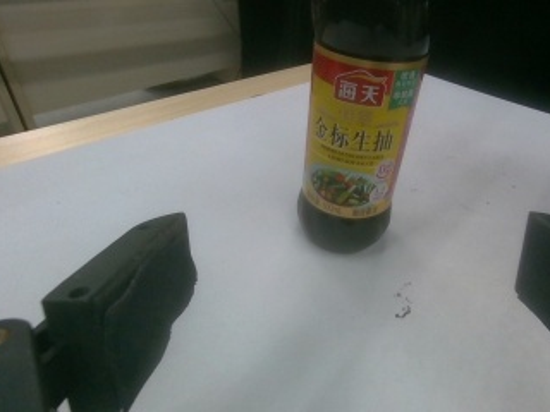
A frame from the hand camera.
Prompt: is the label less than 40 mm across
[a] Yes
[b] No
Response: b

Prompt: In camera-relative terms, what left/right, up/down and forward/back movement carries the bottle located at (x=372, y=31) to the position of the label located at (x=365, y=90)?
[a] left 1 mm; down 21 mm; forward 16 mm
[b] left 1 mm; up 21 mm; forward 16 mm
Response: a

